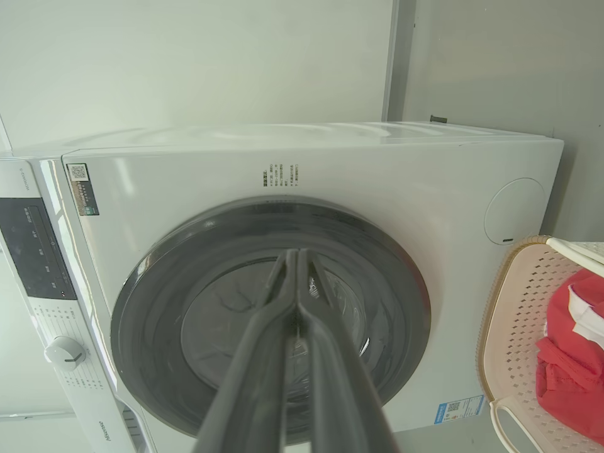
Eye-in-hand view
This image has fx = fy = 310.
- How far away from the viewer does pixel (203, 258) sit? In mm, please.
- 413mm.
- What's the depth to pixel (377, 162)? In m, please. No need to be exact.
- 0.41m.
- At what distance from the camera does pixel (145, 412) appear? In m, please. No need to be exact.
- 0.51m.
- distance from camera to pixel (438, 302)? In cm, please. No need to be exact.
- 49cm.
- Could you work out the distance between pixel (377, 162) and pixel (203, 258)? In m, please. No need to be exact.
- 0.26m.
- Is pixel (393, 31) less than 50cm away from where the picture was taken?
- No.
